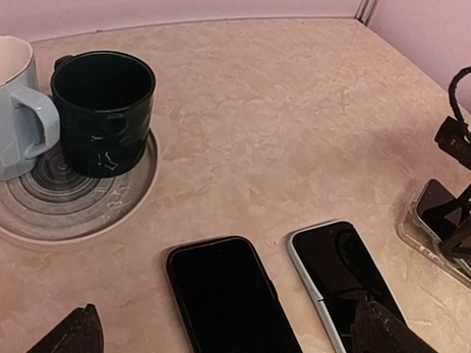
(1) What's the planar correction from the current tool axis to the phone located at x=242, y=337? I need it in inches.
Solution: Go 0.6in right and 5.7in down.
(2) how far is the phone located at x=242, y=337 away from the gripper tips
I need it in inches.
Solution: 6.9in from the fingertips.
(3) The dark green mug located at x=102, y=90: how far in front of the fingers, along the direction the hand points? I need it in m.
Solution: The dark green mug located at x=102, y=90 is 0.258m ahead.
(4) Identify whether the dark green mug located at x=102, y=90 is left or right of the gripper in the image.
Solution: Left, as far as I can tell.
